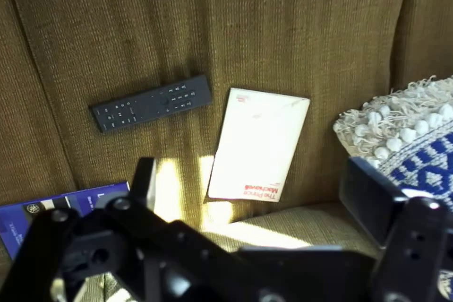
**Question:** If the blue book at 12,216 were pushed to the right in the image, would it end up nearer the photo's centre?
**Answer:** yes

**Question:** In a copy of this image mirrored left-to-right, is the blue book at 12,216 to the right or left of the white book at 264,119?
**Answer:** right

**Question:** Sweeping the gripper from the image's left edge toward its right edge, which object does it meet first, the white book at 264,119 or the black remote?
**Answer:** the black remote

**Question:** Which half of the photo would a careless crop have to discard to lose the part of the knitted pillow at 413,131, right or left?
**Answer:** right

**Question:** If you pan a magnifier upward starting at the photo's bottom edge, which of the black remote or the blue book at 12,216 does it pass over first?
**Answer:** the blue book

